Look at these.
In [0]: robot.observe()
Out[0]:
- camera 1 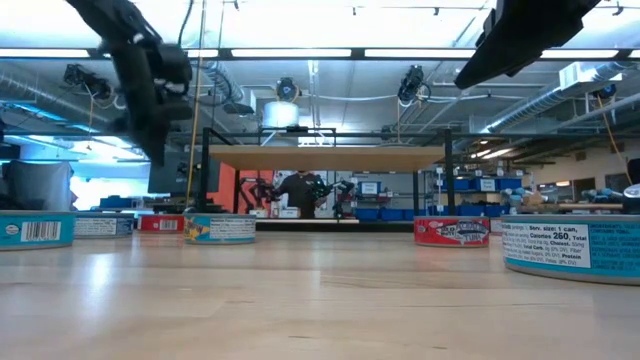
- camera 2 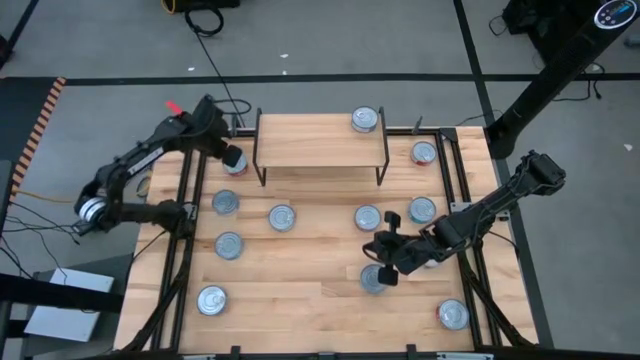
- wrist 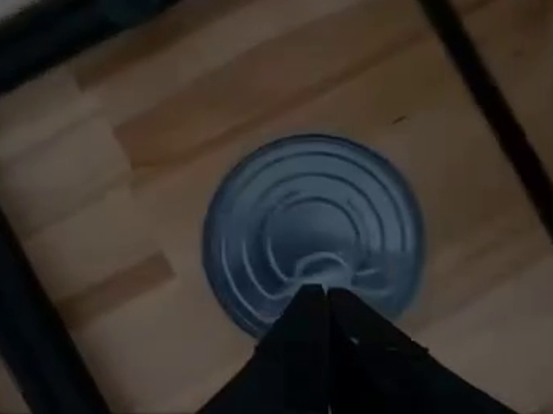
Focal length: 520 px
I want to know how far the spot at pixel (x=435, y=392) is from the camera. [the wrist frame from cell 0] Approx. 63 mm.
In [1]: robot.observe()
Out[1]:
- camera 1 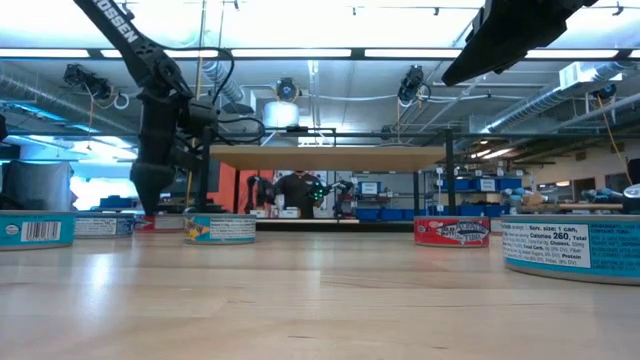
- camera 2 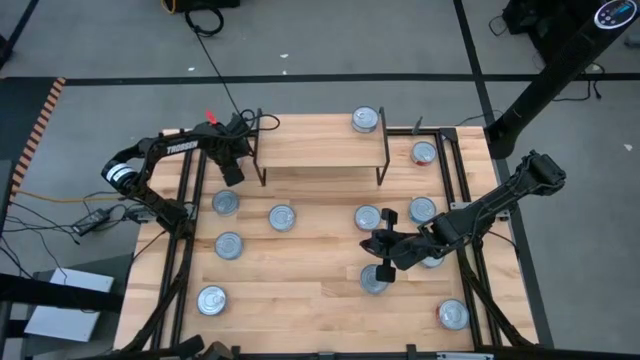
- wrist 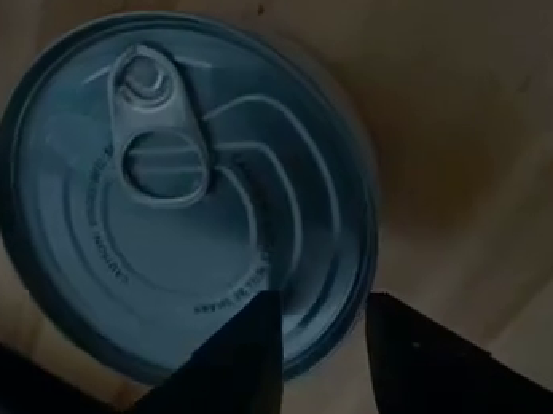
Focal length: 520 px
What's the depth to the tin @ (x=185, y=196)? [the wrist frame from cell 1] Approx. 124 mm.
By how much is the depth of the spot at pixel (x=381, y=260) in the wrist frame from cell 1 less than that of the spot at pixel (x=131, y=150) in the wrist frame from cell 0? 97 mm.
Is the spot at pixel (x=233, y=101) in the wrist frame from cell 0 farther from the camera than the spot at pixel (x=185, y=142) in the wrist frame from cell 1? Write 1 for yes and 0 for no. 1
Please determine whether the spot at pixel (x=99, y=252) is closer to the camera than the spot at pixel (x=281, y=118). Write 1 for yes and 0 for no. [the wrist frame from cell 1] 0
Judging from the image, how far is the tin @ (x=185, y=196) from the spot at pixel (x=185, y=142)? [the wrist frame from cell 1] Approx. 13 mm.
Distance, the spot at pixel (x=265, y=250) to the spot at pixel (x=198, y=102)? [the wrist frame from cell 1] Approx. 38 mm.
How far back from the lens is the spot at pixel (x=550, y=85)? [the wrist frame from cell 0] Approx. 226 mm.
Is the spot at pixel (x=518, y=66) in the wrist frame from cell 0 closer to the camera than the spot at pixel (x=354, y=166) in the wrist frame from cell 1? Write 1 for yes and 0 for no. 0
